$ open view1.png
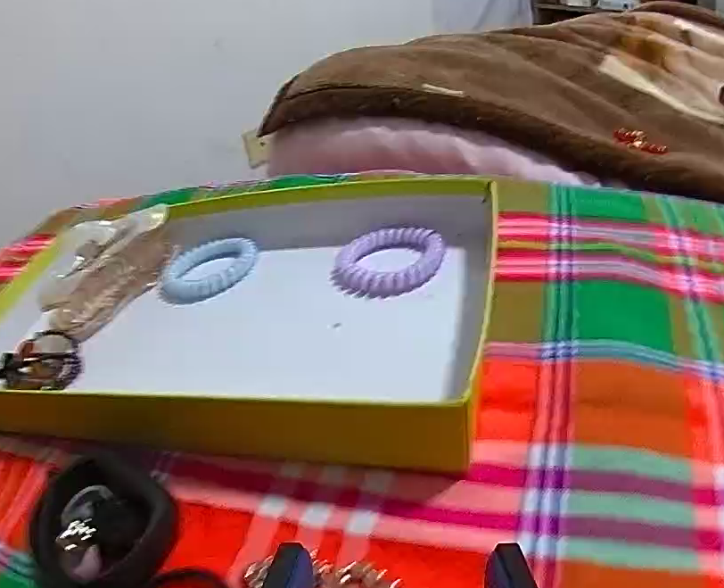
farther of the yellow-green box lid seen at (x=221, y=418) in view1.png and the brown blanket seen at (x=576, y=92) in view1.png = the brown blanket
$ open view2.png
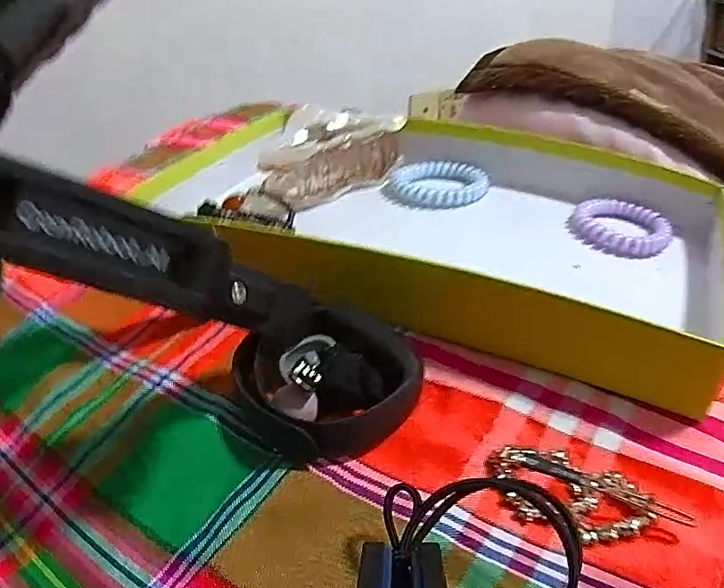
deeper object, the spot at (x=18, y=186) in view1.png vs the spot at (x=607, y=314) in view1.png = the spot at (x=18, y=186) in view1.png
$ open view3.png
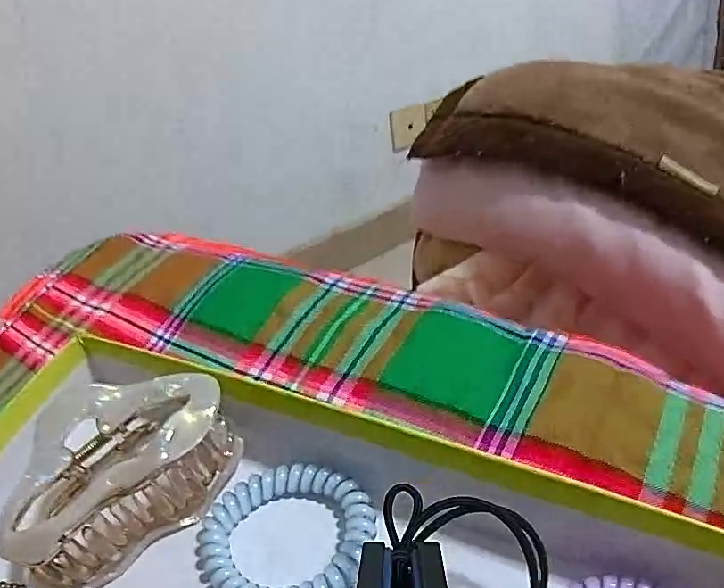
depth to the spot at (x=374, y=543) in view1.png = 0.150 meters
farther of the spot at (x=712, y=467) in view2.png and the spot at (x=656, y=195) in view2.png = the spot at (x=656, y=195) in view2.png
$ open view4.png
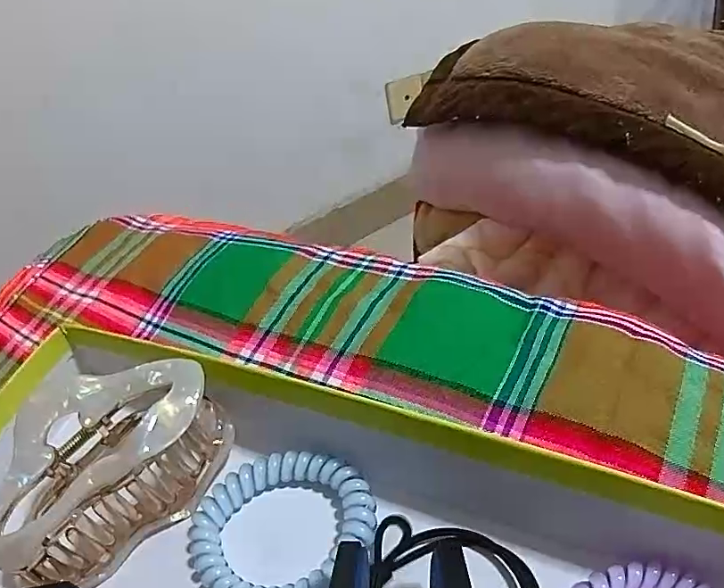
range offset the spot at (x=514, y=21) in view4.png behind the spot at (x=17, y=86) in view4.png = 0.483 meters
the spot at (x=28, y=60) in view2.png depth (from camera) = 0.104 meters
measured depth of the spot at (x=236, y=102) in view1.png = 1.198 meters
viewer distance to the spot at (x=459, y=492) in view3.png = 0.142 meters
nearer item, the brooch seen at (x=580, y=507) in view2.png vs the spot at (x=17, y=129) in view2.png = the brooch seen at (x=580, y=507) in view2.png
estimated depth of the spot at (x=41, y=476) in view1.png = 0.198 meters
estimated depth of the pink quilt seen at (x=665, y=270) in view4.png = 0.266 meters
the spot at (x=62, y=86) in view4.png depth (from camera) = 0.707 meters
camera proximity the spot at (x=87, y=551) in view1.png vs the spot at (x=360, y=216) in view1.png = the spot at (x=87, y=551) in view1.png
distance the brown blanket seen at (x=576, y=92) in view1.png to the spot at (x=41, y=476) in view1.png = 0.551 meters
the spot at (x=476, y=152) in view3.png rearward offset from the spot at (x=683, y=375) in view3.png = 0.099 meters
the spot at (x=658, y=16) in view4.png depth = 1.407 meters
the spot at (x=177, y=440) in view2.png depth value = 0.169 meters
